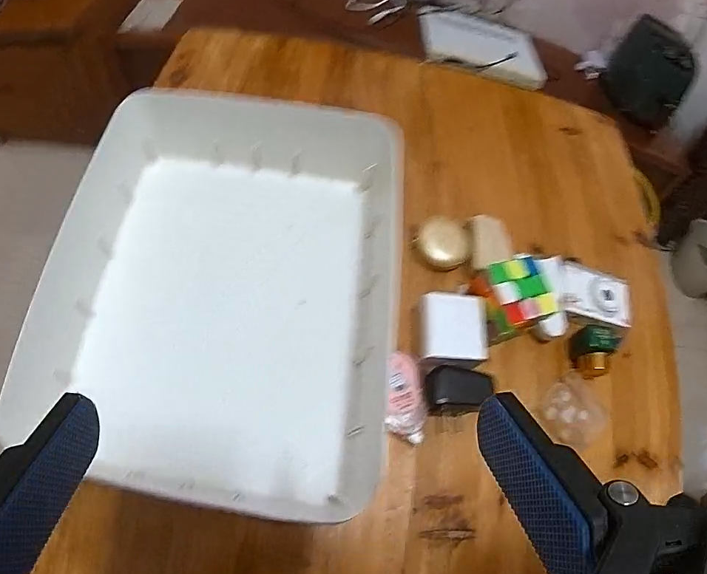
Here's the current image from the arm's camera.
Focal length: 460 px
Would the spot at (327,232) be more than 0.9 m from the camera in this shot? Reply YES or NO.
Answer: NO
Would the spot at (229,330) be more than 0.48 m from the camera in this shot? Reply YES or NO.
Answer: NO
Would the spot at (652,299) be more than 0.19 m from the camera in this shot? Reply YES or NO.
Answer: YES
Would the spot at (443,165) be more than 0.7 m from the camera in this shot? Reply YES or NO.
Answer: NO
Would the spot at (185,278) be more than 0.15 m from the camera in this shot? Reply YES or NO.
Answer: YES
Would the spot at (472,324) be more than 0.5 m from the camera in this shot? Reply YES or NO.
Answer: NO
